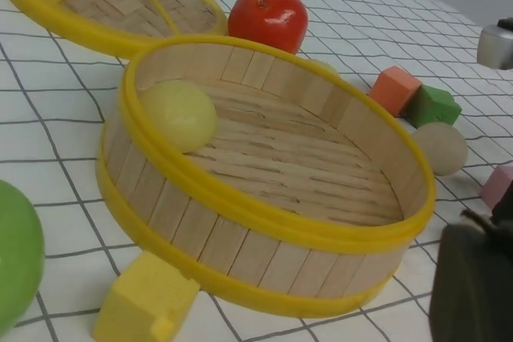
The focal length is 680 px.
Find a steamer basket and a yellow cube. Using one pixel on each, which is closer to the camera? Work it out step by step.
Steamer basket: at (282, 213), depth ≈ 35.9 cm
Yellow cube: at (148, 300), depth ≈ 31.9 cm
Comparison: 31.9 < 35.9
Answer: yellow cube
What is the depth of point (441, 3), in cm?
116.0
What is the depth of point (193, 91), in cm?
44.5
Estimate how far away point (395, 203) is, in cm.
46.6
